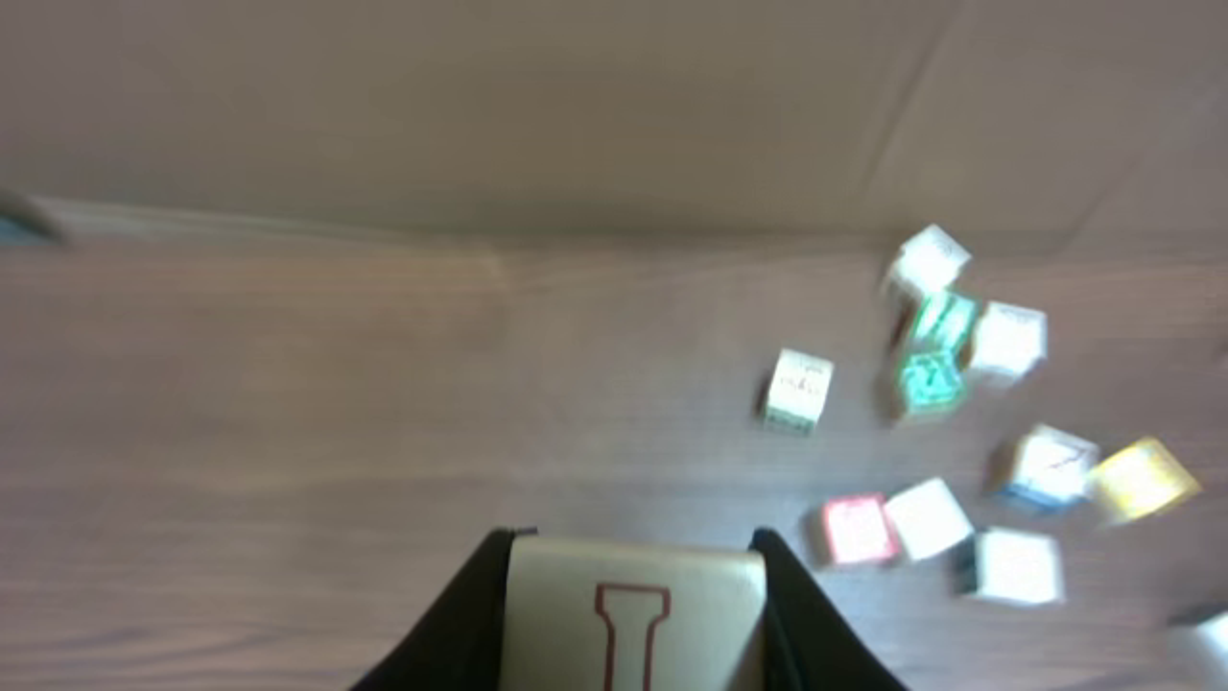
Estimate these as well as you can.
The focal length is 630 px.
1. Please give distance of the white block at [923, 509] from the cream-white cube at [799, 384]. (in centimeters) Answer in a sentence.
The cream-white cube at [799, 384] lies at a distance from the white block at [923, 509] of about 8.3 centimeters.
